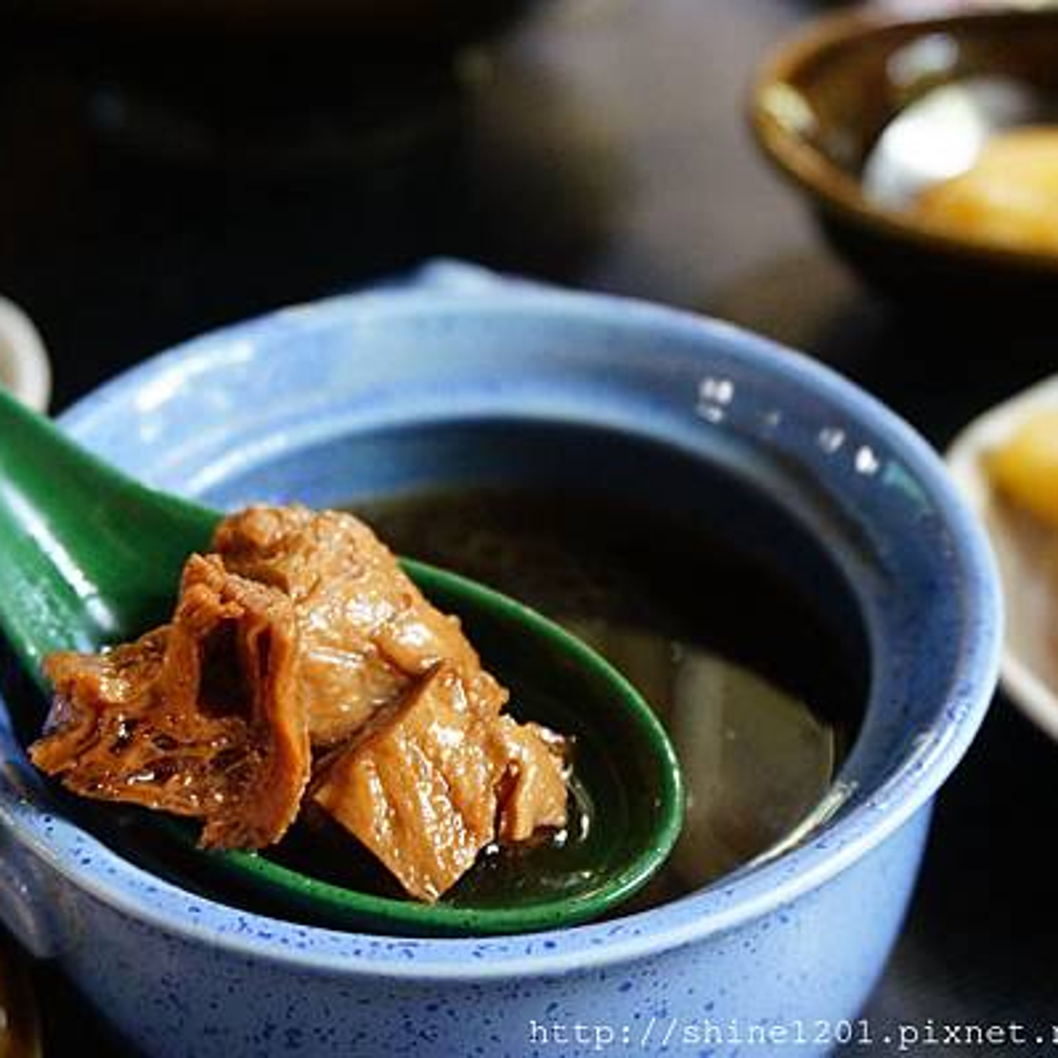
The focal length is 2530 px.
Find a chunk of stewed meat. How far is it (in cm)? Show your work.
Position in the image: (192, 714)
Edges: (43, 770), (295, 669)
Apparent size = sqrt((295 - 43)**2 + (770 - 669)**2) = 271 px
Actual size ~ 2.9 cm
Depth = focal length * actual size / apparent size = 2530 * 2.9 / 271 = 27.1 cm
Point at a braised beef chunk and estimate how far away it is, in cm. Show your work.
Position in the image: (303, 698)
Edges: (54, 656), (563, 767)
Apparent size = sqrt((563 - 54)**2 + (767 - 656)**2) = 521 px
Actual size ~ 5.6 cm
Depth = focal length * actual size / apparent size = 2530 * 5.6 / 521 = 27.2 cm
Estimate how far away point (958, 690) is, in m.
0.271
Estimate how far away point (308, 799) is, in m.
0.271
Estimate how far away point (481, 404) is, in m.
0.331
